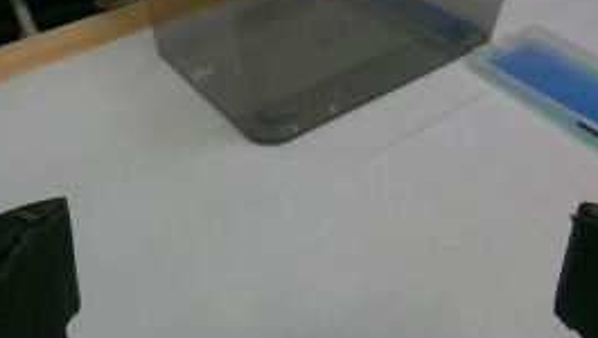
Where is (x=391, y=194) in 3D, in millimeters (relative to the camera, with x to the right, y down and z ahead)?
(52, 15, 278)

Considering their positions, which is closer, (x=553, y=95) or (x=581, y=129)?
(x=581, y=129)

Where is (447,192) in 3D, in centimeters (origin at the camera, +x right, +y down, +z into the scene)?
(8.3, 1.4, 28.0)

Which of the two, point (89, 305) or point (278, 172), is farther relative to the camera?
point (278, 172)

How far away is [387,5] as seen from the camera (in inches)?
11.54

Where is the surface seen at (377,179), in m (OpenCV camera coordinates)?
(0.045, 0.006, 0.287)

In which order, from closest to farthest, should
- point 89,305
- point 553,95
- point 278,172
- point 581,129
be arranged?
point 89,305, point 278,172, point 581,129, point 553,95

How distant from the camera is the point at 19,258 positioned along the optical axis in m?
0.067

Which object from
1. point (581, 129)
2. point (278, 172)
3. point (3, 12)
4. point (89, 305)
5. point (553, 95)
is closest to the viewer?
point (89, 305)

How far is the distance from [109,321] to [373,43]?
0.217 metres

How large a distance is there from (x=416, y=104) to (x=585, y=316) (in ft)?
0.876

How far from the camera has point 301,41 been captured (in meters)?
0.269

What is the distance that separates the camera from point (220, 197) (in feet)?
0.904

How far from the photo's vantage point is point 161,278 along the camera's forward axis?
236mm

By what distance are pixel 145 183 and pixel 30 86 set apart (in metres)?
0.149

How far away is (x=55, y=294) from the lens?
7.5 centimetres

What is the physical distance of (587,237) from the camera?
0.080 m

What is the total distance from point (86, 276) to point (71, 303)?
0.173 m

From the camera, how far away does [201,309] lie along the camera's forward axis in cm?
22.4

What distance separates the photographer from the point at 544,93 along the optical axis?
0.345m

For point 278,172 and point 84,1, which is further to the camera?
point 84,1

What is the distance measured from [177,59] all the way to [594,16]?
34.0 centimetres

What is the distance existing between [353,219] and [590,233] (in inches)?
7.33
